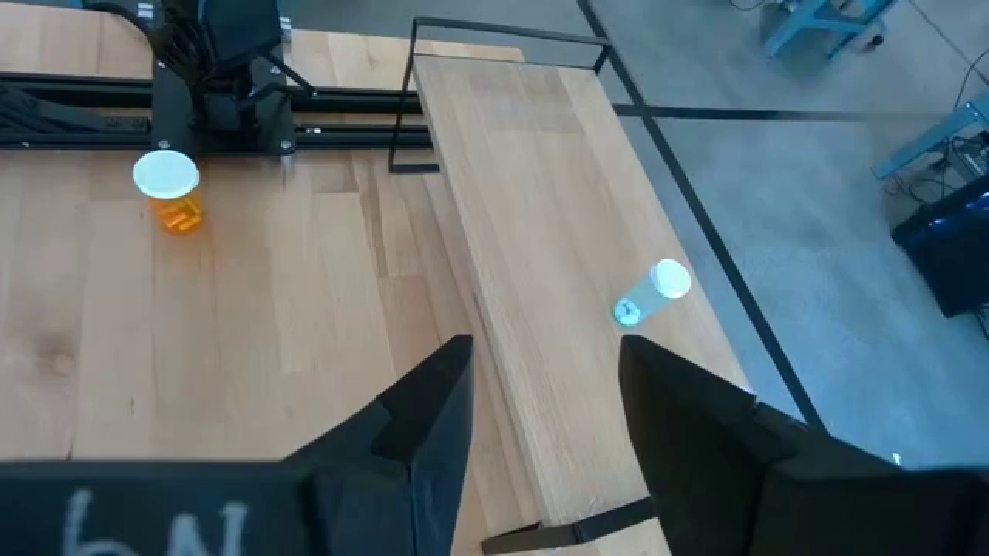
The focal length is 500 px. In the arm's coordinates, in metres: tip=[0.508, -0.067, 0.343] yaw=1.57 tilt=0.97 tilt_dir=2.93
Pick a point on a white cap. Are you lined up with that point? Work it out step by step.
White cap: pixel (166, 175)
Spot straight below the gripper: (377, 532)
Gap right in the image ~ -0.213 m
Gap up in the image ~ 0.244 m
Image right, in the arm's axes = (cos(yaw), sin(yaw)) = (cos(1.57), sin(1.57)) = (0.001, 1.000)
Image up, in the arm's axes = (-sin(yaw), cos(yaw)) = (-1.000, 0.001)
Move = gap right * image right + gap up * image up = -0.213 * (0.001, 1.000) + 0.244 * (-1.000, 0.001) = (-0.244, -0.213) m
New position = tip + move = (0.508, -0.067) + (-0.244, -0.213) = (0.264, -0.280) m
Length of the move = sqrt((-0.244)**2 + (-0.213)**2) = 0.324 m
Lined up (within 0.02 m)? 0.324 >= 0.02, so no
